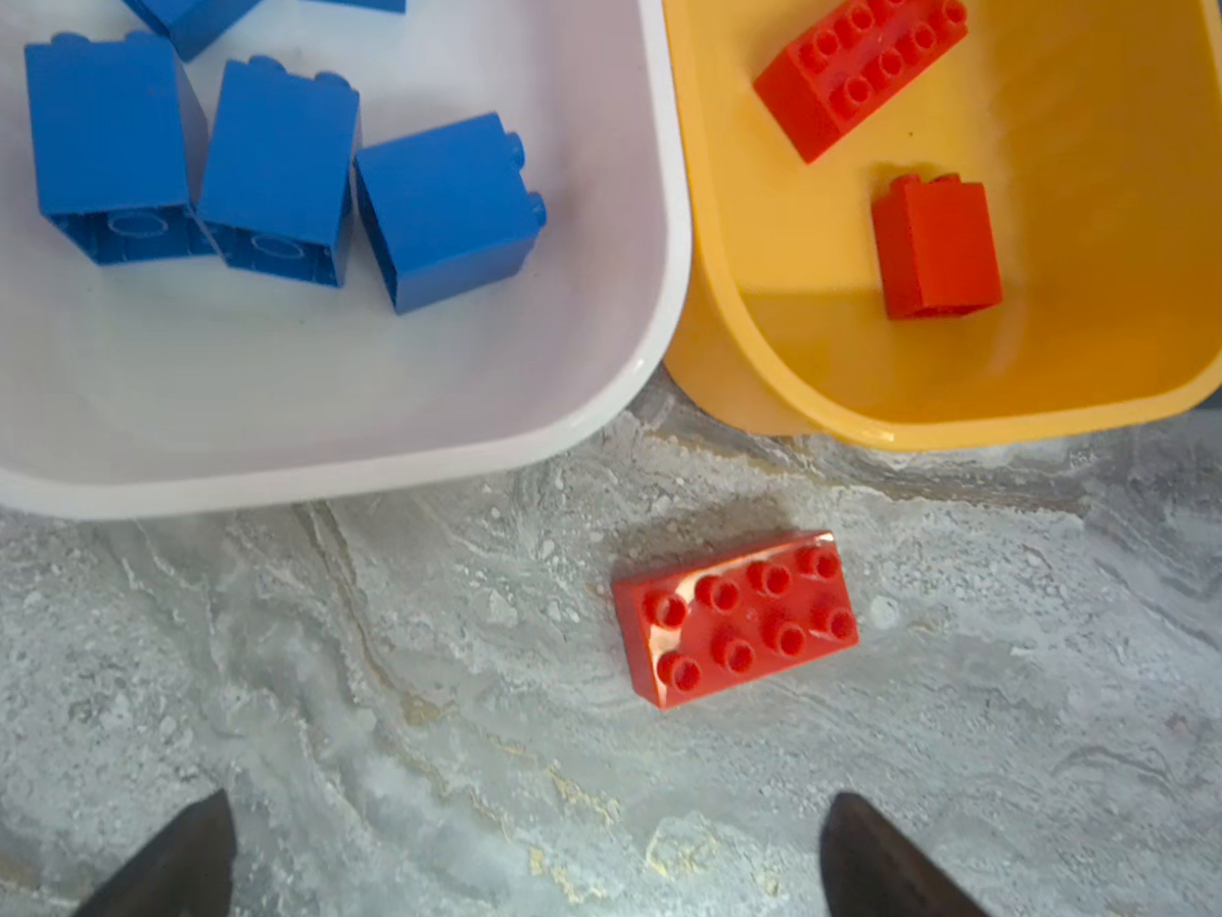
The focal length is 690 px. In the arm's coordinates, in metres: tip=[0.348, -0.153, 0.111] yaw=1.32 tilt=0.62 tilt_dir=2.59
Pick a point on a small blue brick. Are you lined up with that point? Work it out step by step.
Small blue brick: at (450, 214)
Spot straight below the gripper: (445, 682)
Gap right in the picture ~ -0.003 m
Gap up in the picture ~ 0.112 m
Picture right, in the arm's axes = (cos(yaw), sin(yaw)) = (cos(1.32), sin(1.32)) = (0.248, 0.969)
Picture up, in the arm's axes = (-sin(yaw), cos(yaw)) = (-0.969, 0.248)
Move = gap right * picture right + gap up * picture up = -0.003 * (0.248, 0.969) + 0.112 * (-0.969, 0.248) = (-0.109, 0.025) m
Target = tip + move = (0.348, -0.153) + (-0.109, 0.025) = (0.239, -0.128) m
Distance to move = sqrt((-0.109)**2 + 0.025**2) = 0.112 m
Lined up (within 0.02 m)? 0.112 >= 0.02, so no
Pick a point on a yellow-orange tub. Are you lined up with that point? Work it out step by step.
Yellow-orange tub: at (1077, 107)
Spot straight below the gripper: (445, 682)
Gap right in the picture ~ 0.197 m
Gap up in the picture ~ 0.162 m
Picture right, in the arm's axes = (cos(yaw), sin(yaw)) = (cos(1.32), sin(1.32)) = (0.248, 0.969)
Picture up, in the arm's axes = (-sin(yaw), cos(yaw)) = (-0.969, 0.248)
Move = gap right * picture right + gap up * picture up = 0.197 * (0.248, 0.969) + 0.162 * (-0.969, 0.248) = (-0.108, 0.231) m
Target = tip + move = (0.348, -0.153) + (-0.108, 0.231) = (0.240, 0.078) m
Distance to move = sqrt((-0.108)**2 + 0.231**2) = 0.255 m
Lined up (within 0.02 m)? 0.255 >= 0.02, so no
